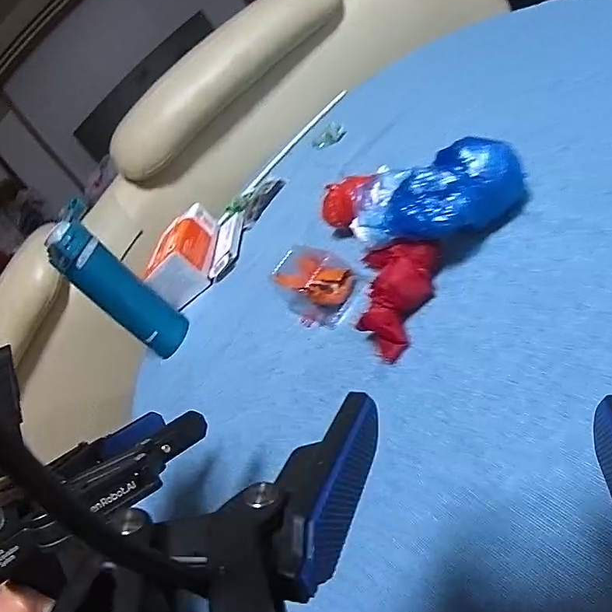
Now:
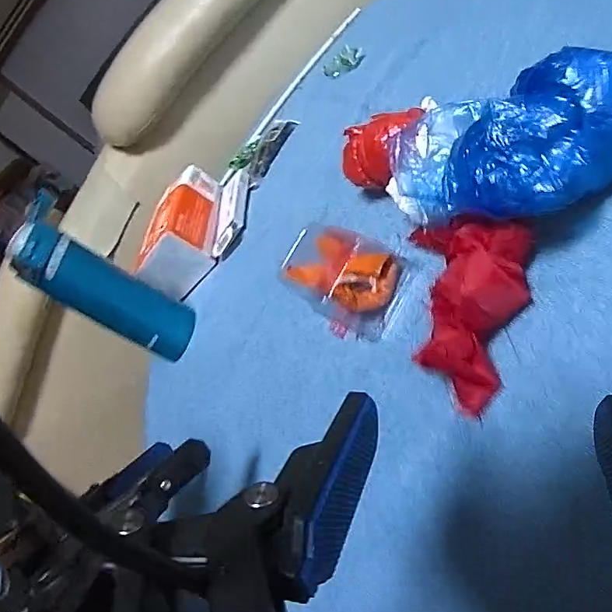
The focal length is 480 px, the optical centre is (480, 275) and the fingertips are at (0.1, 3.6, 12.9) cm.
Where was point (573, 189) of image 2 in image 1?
[459, 221]
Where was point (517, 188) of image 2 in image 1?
[425, 219]
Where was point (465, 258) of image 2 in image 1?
[393, 263]
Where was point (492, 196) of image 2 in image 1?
[411, 224]
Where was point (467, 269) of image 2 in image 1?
[394, 269]
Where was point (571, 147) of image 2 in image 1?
[459, 196]
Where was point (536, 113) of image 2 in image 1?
[440, 175]
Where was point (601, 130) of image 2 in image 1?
[479, 187]
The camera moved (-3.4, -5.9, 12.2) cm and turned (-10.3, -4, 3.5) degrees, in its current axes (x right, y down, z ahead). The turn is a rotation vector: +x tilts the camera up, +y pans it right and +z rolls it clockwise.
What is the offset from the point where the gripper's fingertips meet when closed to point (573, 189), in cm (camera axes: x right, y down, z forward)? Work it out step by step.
In image 1: (459, 221)
Lens distortion: small
Without the rotation = (459, 221) rotated by (10.3, 4, -3.5) degrees = (486, 131)
Parallax in x = 486 − 573 = -87 px
Pixels from centre = 486 − 480 = 6 px
Depth = (focal length × move right − pixels from centre × move ahead) / parallax = (480 × (-3.4) − 6 × 12.2) / (-87) = (-1632 − 73.2) / (-87) = -1705.2 / (-87) = 19.6 cm
Right of the camera ≈ 3.9 cm
Down from the camera ≈ -3.6 cm
Offset = (right, down, depth) − fingertips = (3.9, -3.6, 19.6) − (0.1, 3.6, 12.9) = (3.8, -7.2, 6.7) cm
Between the fingers? no
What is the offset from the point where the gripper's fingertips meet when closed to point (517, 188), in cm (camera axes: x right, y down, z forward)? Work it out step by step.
In image 1: (425, 219)
Lens distortion: small
Without the rotation = (425, 219) rotated by (10.3, 4, -3.5) degrees = (451, 132)
Parallax in x = 451 − 517 = -66 px
Pixels from centre = 451 − 480 = -29 px
Depth = (focal length × move right − pixels from centre × move ahead) / parallax = (480 × (-3.4) − (-29) × 12.2) / (-66) = (-1632 − (-353.8)) / (-66) = -1278.2 / (-66) = 19.4 cm
Right of the camera = (x − centre x) × depth / focal length = (517 − 480) × 19.4 / 480 = 1.5 cm
Down from the camera = (y − centre y) × depth / focal length = (188 − 275) × 19.4 / 480 = -3.5 cm
Offset = (right, down, depth) − fingertips = (1.5, -3.5, 19.4) − (0.1, 3.6, 12.9) = (1.4, -7.1, 6.5) cm
Between the fingers? no
